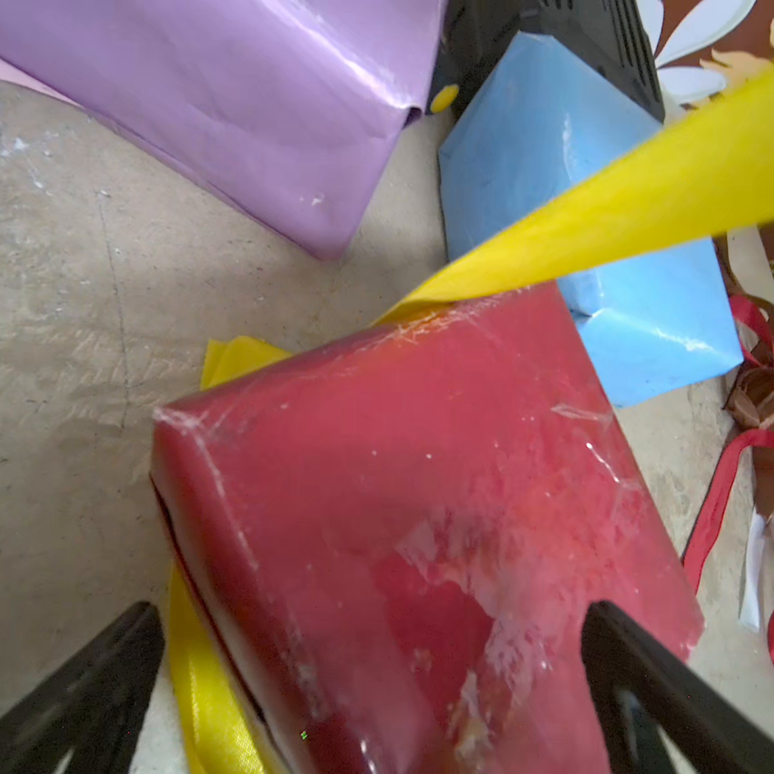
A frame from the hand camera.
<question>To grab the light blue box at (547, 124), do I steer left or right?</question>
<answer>right</answer>
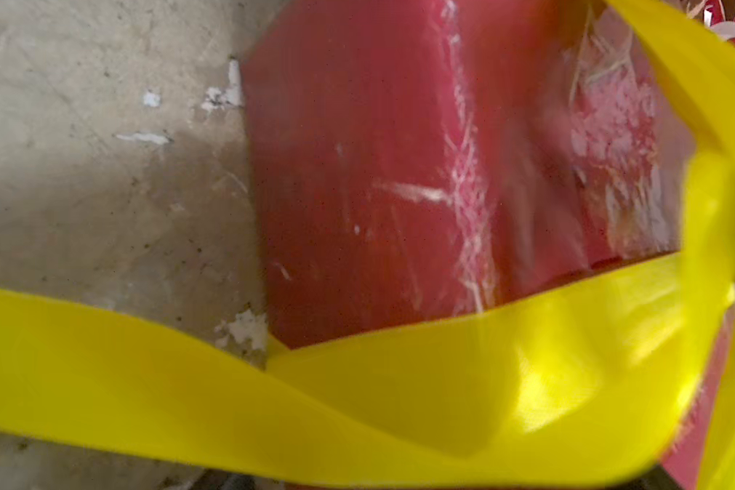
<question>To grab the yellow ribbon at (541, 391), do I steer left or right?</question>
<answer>right</answer>
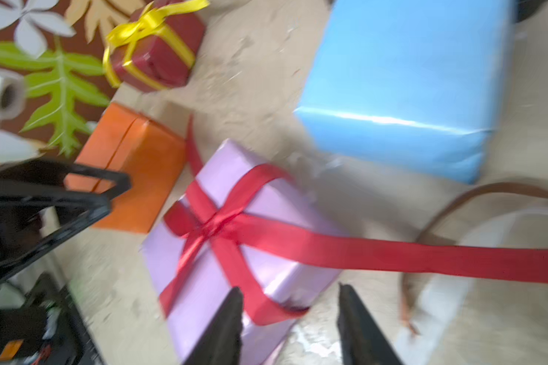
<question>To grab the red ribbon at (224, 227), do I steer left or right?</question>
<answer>left</answer>
